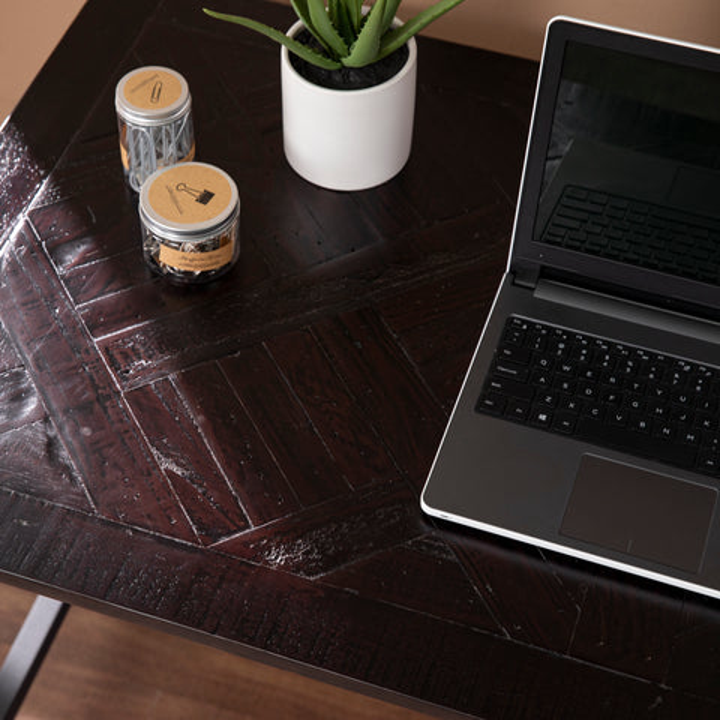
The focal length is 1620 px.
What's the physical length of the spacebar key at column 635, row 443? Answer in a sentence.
My estimate is 0.3 ft.

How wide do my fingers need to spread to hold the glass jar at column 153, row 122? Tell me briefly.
Probably around 0.2 ft.

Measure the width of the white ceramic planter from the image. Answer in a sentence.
I'd say 0.4 ft.

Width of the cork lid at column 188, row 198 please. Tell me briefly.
The cork lid at column 188, row 198: about 0.3 ft.

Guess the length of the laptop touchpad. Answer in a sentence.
My estimate is 0.4 ft.

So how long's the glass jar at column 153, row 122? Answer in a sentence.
My estimate is 0.4 ft.

